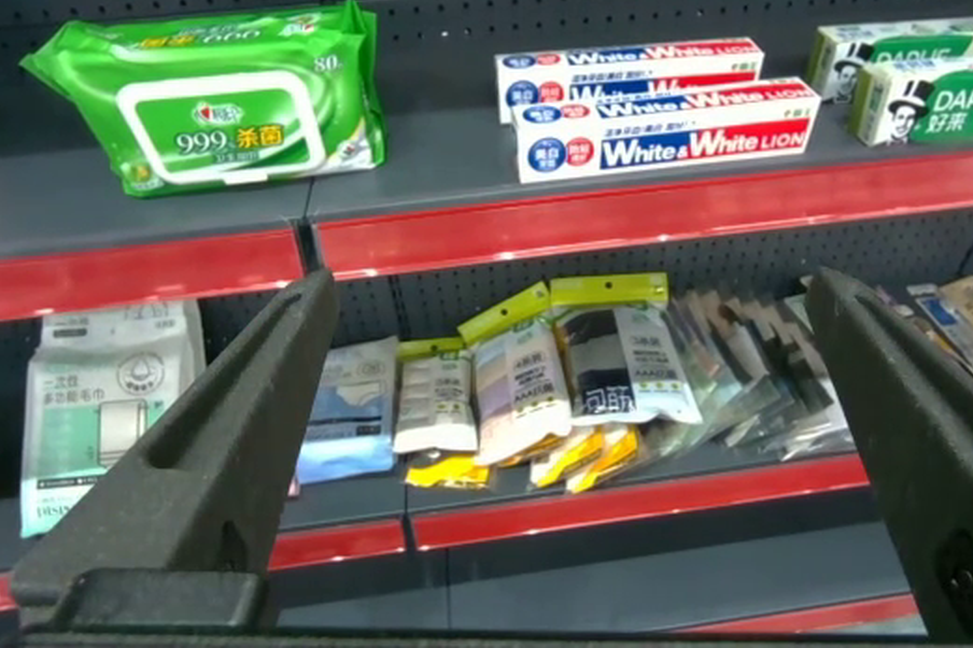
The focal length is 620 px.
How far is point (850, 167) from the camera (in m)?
0.432
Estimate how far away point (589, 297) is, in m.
0.803
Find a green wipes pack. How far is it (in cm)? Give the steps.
Pixel: (226, 99)
Edges: (81, 111), (373, 88)
Apparent size = sqrt((373 - 81)**2 + (111 - 88)**2) = 293 px
True size ~ 18.3 cm
Distance from the camera = focal length * true size / apparent size = 620 * 18.3 / 293 = 38.7 cm
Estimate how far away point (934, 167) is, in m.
0.439
